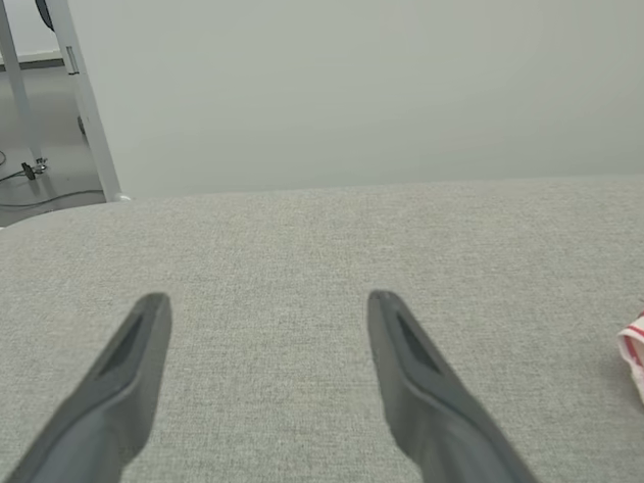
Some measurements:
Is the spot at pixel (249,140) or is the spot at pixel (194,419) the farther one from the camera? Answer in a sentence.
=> The spot at pixel (249,140) is further away.
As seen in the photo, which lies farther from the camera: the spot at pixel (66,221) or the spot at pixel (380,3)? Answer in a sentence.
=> It's the spot at pixel (380,3).
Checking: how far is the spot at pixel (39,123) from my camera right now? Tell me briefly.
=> 185.8 centimeters or so.
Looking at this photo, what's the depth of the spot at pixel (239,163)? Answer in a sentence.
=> The depth is 68.9 centimeters.
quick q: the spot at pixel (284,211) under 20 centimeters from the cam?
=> No
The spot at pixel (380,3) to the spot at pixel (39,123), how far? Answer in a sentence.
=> The distance is about 175.4 centimeters.
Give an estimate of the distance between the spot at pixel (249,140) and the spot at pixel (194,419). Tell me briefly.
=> Around 49.7 centimeters.
